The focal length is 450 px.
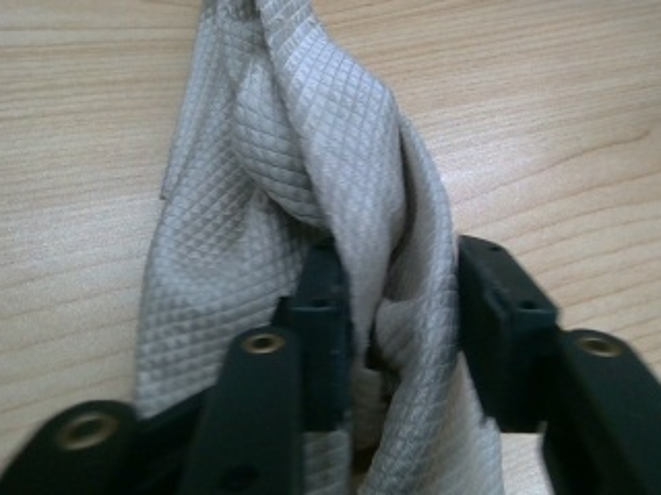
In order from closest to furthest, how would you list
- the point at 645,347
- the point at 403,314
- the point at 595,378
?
the point at 595,378
the point at 403,314
the point at 645,347

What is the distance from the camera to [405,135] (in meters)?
0.116

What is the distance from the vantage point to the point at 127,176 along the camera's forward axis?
0.141m

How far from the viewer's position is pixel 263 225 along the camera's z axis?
117 mm

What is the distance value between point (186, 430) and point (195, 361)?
0.122ft

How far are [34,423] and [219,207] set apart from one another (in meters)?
0.073

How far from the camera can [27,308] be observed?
0.127 m

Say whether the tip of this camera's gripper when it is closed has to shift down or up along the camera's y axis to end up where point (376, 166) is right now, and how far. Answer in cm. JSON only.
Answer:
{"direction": "up", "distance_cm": 2.6}

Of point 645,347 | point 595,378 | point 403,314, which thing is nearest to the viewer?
point 595,378

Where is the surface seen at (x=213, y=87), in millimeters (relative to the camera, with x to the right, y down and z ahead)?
(-35, -49, 139)

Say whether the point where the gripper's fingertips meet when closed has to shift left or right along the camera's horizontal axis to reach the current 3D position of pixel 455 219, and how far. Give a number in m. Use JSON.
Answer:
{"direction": "right", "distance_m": 0.025}

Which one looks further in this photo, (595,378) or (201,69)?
(201,69)

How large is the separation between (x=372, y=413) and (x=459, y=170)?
90mm

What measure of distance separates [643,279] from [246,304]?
13.6cm

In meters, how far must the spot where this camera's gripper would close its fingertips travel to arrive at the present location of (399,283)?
0.003

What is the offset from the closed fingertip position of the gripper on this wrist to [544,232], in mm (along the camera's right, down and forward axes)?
(57, -13, 38)

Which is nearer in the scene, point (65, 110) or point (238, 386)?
point (238, 386)

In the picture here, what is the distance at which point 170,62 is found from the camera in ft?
0.508

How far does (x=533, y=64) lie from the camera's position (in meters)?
0.173

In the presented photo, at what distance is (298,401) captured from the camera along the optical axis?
0.197 feet

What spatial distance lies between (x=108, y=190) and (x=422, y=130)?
10.4 cm

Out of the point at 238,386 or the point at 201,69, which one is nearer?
the point at 238,386

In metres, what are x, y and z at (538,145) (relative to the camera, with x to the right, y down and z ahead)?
(0.077, -0.038, 0.161)

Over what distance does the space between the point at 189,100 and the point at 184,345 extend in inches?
3.12

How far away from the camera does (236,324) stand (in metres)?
0.106

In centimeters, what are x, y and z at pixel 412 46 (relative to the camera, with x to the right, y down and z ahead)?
(3.1, -7.7, 16.9)

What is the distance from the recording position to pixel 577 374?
62mm
